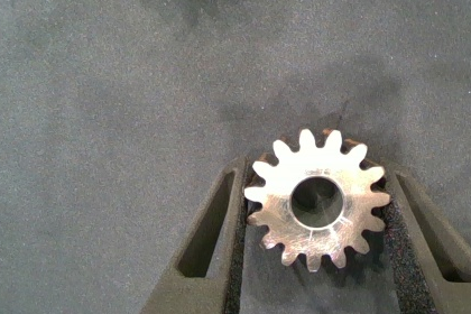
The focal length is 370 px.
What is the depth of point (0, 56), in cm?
12.4
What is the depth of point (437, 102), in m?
0.122
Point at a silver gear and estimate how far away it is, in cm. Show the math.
Pixel: (315, 163)
Edges: (274, 141), (357, 252)
Apparent size = √((357 - 274)² + (252 - 141)²) = 139 px
Physical size ≈ 4.2 cm
Distance = focal length × physical size / apparent size = 370 × 4.2 / 139 = 11.2 cm
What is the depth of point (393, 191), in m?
0.106
